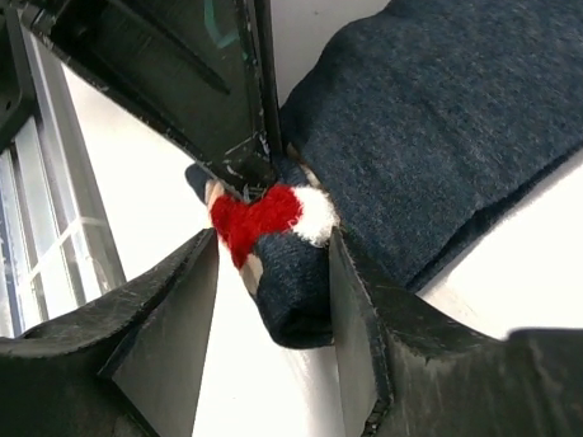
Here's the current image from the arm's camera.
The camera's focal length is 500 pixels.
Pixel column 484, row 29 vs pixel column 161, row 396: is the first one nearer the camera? nope
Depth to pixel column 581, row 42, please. 5.0 inches
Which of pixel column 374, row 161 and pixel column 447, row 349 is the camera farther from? pixel column 374, row 161
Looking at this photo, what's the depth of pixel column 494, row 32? 5.6 inches
